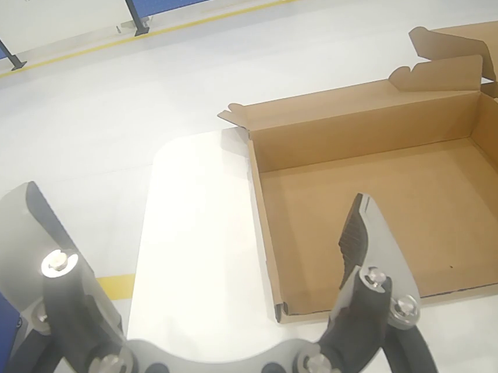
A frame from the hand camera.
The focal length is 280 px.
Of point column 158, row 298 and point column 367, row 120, point column 367, row 120 is higher.
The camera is thirty-two centimetres above the work surface.
